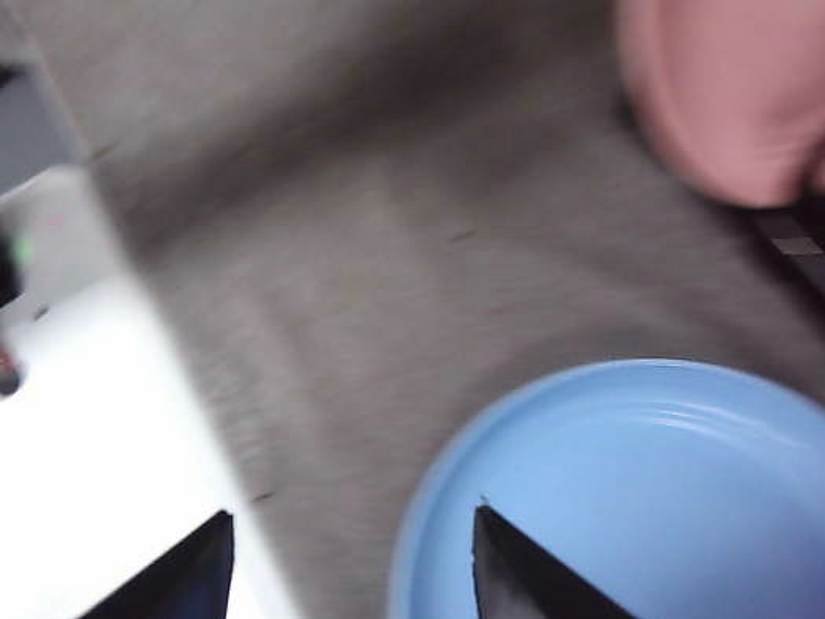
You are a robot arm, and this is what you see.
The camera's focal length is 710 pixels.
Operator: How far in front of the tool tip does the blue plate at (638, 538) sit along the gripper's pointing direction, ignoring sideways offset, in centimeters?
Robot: I'd say 13.8 centimeters.
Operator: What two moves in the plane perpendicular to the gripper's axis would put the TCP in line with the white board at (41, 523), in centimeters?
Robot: Move the gripper 14.6 centimeters left and 12.0 centimeters down.
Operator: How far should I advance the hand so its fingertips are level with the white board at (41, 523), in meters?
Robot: Roughly 0.181 meters ahead of the tips.
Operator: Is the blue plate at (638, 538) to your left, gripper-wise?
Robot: No
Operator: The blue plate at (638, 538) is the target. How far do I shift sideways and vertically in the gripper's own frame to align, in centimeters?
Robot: To line the gripper up with the blue plate at (638, 538) in its own frame, it should move 11.5 centimeters right and 9.8 centimeters down.
